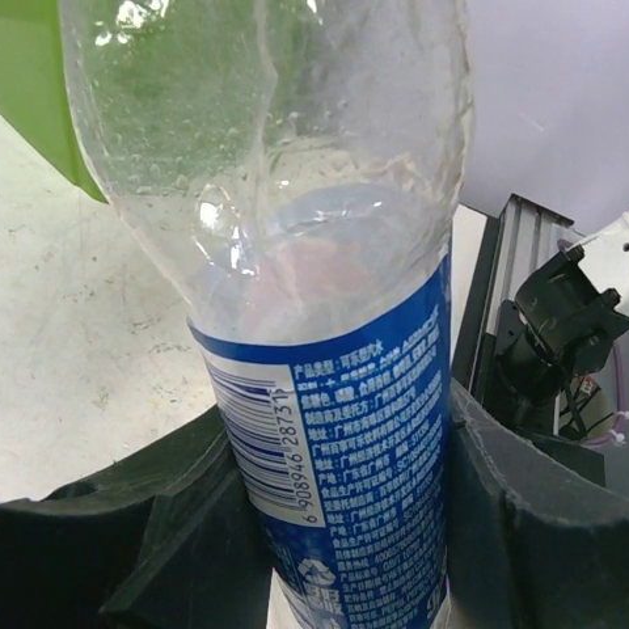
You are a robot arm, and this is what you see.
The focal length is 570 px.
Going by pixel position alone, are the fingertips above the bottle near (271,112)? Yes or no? No.
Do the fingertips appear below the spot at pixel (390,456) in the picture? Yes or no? No.
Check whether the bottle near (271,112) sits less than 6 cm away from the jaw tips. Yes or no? No.
